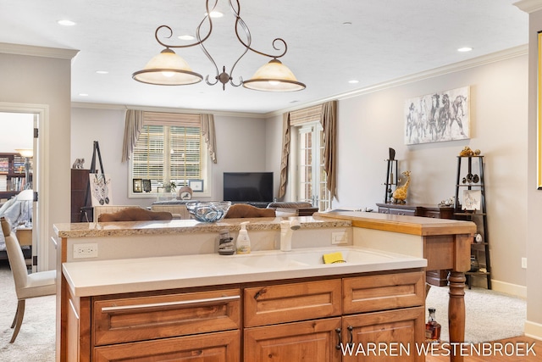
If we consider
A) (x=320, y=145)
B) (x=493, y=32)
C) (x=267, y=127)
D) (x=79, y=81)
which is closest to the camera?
(x=493, y=32)

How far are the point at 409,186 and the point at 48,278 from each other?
4.66 meters

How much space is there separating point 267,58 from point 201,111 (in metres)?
4.81

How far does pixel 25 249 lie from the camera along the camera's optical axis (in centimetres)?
686

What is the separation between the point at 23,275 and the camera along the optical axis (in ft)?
12.5

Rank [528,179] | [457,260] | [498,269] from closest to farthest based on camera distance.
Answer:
[457,260] < [528,179] < [498,269]

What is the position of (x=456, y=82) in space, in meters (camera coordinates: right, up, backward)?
(2.24, 1.18, -6.05)

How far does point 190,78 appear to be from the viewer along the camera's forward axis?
307cm

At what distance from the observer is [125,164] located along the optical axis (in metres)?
9.77

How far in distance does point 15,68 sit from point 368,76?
4302 mm

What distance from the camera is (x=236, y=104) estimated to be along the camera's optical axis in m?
9.48

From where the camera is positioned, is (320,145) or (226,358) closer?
(226,358)

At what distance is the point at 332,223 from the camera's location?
3.02 metres

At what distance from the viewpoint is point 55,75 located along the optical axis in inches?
218

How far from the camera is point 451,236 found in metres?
2.67

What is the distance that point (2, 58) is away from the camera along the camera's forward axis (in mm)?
5348

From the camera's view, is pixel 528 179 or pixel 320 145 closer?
pixel 528 179

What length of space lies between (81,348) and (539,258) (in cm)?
348

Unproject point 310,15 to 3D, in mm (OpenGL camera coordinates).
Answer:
(340, 1425, -4328)

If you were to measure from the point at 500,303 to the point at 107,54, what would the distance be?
16.4ft

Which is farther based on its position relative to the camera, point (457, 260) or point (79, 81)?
point (79, 81)

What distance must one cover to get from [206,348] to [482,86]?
4.88 metres

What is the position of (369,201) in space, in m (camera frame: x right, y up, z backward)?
(1.48, -0.31, -7.54)
